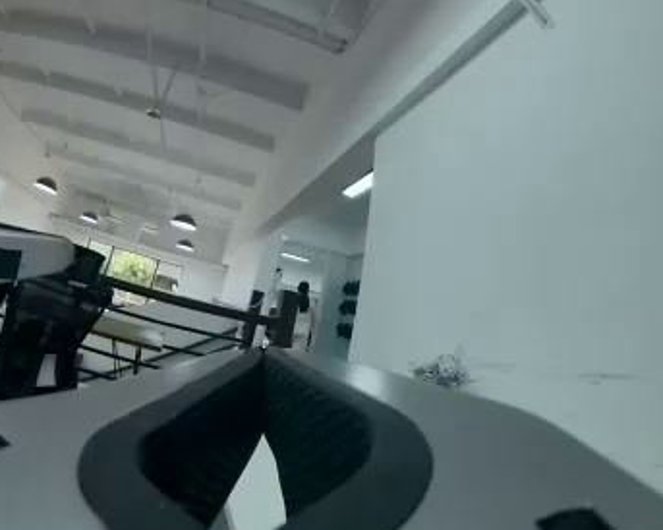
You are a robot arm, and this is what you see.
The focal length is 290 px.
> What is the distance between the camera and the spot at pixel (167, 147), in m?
Looks like 3.970 m.
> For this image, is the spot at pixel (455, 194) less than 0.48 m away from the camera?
No
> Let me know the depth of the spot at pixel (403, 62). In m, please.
Roughly 1.281 m.
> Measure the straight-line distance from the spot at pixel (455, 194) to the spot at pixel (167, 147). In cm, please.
Just about 458.4 cm.
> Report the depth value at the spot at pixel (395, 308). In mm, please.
The depth is 1168 mm.
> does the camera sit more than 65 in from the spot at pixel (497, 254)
No
